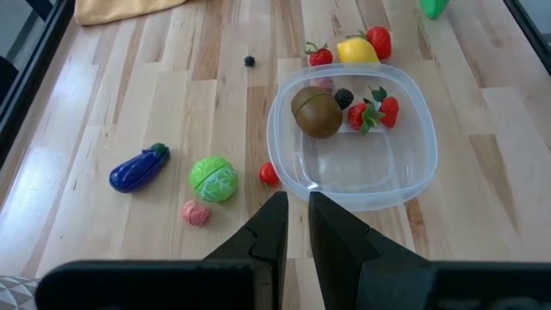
Question: To push the red berry located at [377, 34] aside, should the gripper travel along the left or right part of the frame?
Answer: Right.

Question: Say someone nudges the tupperware straight toward the middle of the picture. Would it slide right or left?
Answer: Left.

Question: In pixel coordinates with the origin at the top-left and y increasing downward, which has the larger y value: the tupperware or the kiwi?
Answer: The tupperware.

Question: To get the tupperware centred in the shot as soon as possible, should the camera turn left or right?
Answer: Right.

